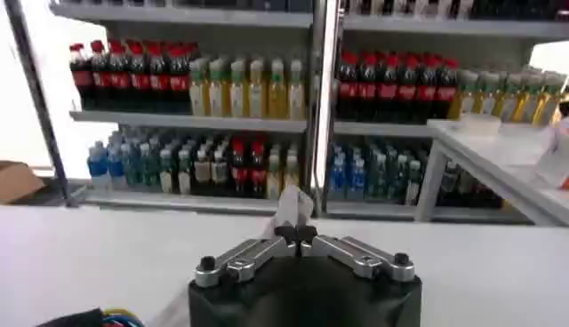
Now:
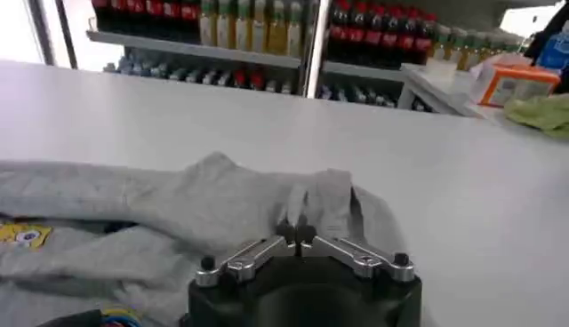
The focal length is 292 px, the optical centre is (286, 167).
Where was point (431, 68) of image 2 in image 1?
[467, 127]
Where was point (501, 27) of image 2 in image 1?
[531, 63]
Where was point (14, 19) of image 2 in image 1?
[16, 99]
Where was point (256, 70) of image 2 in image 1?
[257, 135]
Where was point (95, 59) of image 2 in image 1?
[93, 130]
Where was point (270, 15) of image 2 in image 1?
[268, 77]
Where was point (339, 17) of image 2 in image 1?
[346, 73]
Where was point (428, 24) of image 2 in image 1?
[451, 71]
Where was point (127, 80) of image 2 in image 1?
[42, 222]
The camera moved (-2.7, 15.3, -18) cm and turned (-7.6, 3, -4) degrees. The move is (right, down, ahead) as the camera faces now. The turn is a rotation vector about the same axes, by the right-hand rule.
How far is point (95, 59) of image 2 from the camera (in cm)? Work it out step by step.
Same point in image 1: (93, 130)
Lens distortion: small
Corrected for the turn = (93, 130) rotated by (7.6, -3, 4) degrees = (69, 72)
Shift in x = 69 − 95 = -26 px
Pixels from centre = 69 − 286 = -217 px
Depth = (focal length × move right − pixels from centre × move ahead) / shift = (292 × (-2.7) − (-217) × (-18)) / (-26) = (-788.4 − 3906) / (-26) = -4694.4 / (-26) = 180.6 cm
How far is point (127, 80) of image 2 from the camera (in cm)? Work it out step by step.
Same point in image 1: (42, 222)
Lens distortion: small
Corrected for the turn = (42, 222) rotated by (7.6, -3, 4) degrees = (16, 166)
Shift in x = 16 − 127 = -111 px
Pixels from centre = 16 − 286 = -270 px
Depth = (focal length × move right − pixels from centre × move ahead) / shift = (292 × (-2.7) − (-270) × (-18)) / (-111) = (-788.4 − 4860) / (-111) = -5648.4 / (-111) = 50.9 cm
